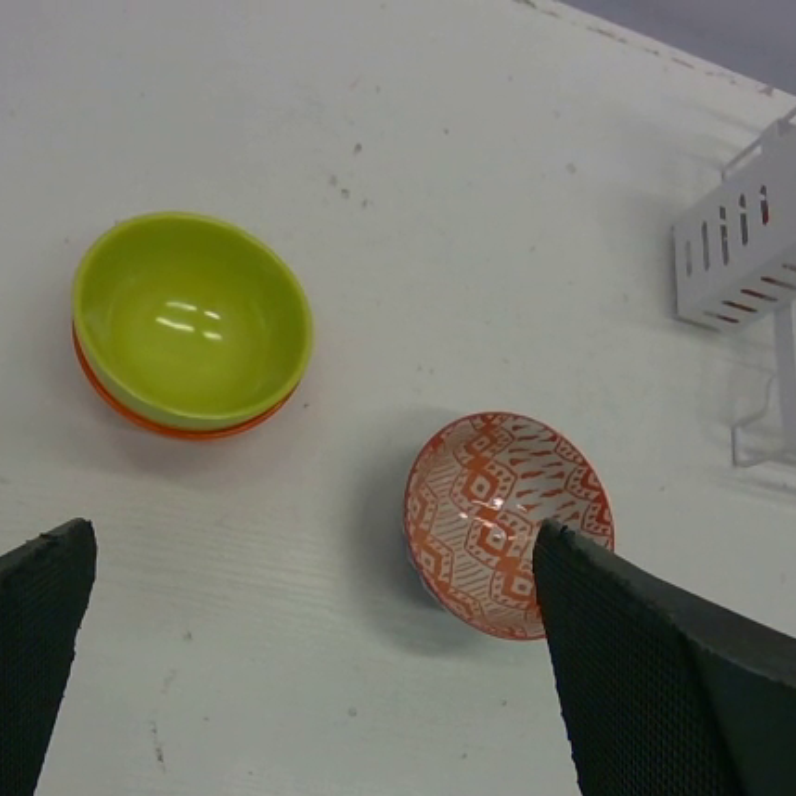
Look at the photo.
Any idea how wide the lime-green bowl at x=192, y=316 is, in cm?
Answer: I'd put it at 10.9 centimeters.
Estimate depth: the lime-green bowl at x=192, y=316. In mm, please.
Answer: I'd say 373 millimeters.
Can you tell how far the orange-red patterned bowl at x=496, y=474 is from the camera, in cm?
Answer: About 40.9 centimeters.
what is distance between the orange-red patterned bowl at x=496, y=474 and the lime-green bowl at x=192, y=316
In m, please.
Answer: Just about 0.187 meters.
